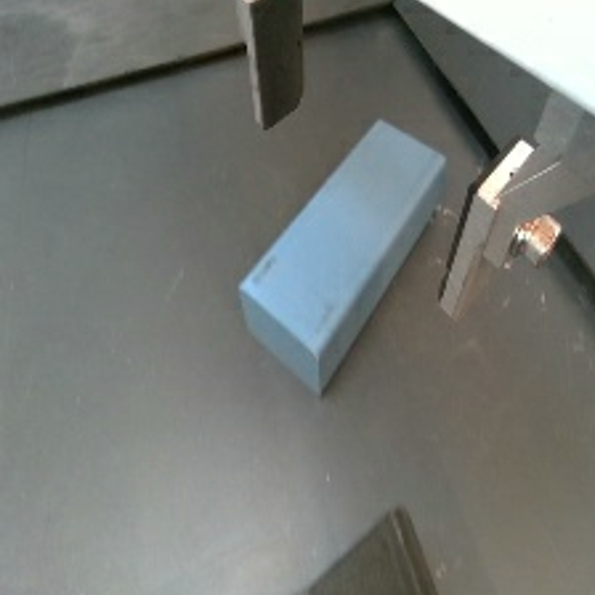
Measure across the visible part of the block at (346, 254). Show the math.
Actual size ~ 4.6 cm
Opposite edges: (293, 221), (390, 281)
Apparent size = sqrt((390 - 293)**2 + (281 - 221)**2) = 114 px
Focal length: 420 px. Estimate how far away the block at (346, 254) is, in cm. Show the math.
Distance = focal length * actual size / apparent size = 420 * 4.6 / 114 = 16.9 cm
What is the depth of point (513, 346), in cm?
17.8
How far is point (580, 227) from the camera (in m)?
0.190
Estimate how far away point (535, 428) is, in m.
0.160
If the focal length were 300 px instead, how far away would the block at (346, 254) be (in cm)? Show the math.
Distance = focal length * actual size / apparent size = 300 * 4.6 / 114 = 12.1 cm
